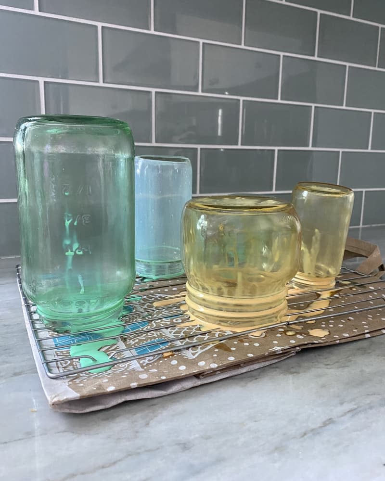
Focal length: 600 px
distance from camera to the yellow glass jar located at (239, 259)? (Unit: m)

It's 0.492 m away.

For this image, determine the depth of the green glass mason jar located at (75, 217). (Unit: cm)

It's about 48.7 cm away.

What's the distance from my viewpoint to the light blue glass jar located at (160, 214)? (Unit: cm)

Estimated at 62.4 cm.

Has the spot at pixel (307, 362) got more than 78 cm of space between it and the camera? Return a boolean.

false

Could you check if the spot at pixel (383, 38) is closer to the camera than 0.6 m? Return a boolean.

false

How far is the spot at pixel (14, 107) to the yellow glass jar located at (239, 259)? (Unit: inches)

About 13.7 in.

